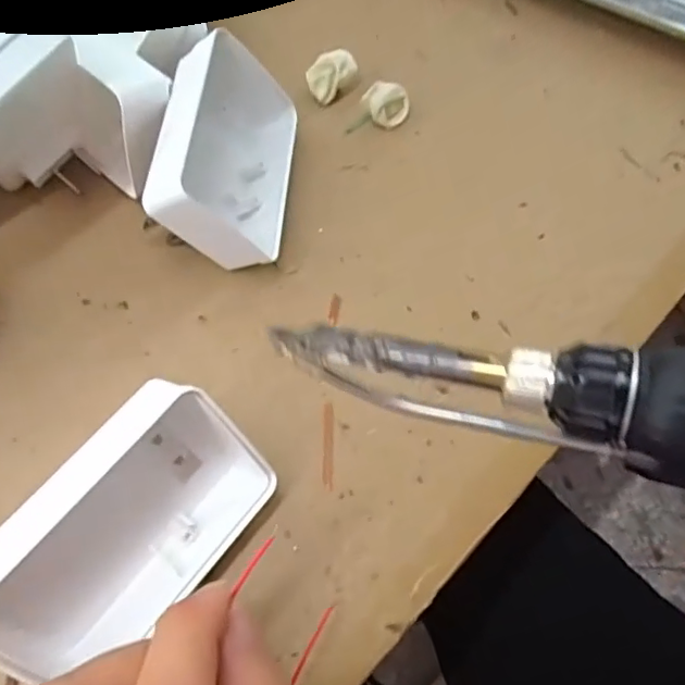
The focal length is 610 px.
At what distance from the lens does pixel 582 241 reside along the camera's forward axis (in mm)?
284

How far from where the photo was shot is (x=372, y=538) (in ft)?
0.73

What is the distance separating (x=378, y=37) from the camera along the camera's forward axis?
0.34 m

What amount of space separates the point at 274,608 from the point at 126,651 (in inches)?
2.54

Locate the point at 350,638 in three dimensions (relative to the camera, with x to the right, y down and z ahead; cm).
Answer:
(0.3, 10.0, 20.7)

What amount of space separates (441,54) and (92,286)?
0.22 m

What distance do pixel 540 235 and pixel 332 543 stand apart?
0.548 ft

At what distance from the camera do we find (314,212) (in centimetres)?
28.3

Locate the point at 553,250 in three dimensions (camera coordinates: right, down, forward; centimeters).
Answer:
(9.7, -4.2, 28.2)

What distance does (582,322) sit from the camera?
26.5 cm

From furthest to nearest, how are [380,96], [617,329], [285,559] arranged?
1. [380,96]
2. [617,329]
3. [285,559]

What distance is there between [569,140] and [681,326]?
1.04 metres

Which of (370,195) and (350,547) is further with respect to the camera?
(370,195)

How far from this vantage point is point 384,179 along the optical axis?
29.4cm

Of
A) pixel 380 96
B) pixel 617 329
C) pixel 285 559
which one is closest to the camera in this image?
pixel 285 559

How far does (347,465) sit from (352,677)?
0.07 metres

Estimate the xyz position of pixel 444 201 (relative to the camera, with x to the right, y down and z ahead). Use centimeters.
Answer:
(4.8, -6.6, 28.8)

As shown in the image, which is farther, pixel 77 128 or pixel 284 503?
pixel 77 128

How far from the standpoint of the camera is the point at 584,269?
279mm

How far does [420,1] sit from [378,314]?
20.6 cm

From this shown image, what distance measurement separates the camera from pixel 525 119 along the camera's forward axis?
1.035ft

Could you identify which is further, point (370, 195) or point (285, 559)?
point (370, 195)

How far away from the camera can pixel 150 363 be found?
0.819 feet
